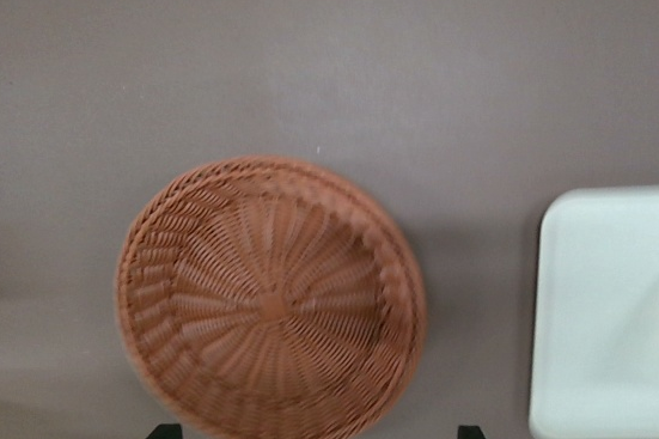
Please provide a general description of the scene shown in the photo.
A round, reddish-brown wicker basket rests empty on a plain greyish-brown surface. To its right, a white object with rounded corners, resembling a tray, is partly cut off by the edge of the photo. Two small dark tips, apparently belonging to the gripper, are visible along the bottom edge.
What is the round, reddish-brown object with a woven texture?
A wicker basket.
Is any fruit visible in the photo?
No, none is visible.
Is the tray seen at (599, 324) to the gripper's left or to its right?
I'd say right.
